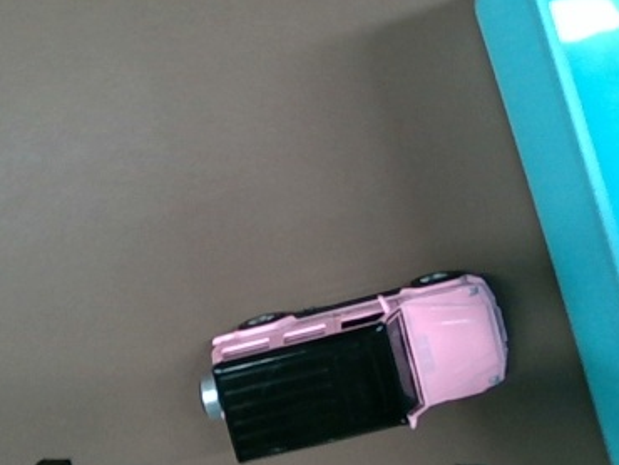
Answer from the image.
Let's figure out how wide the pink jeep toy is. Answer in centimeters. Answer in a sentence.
In reality, the pink jeep toy is 5.4 cm wide.
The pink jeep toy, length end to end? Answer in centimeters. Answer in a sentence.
Taking its longest dimension, the pink jeep toy measures about 13.1 cm.
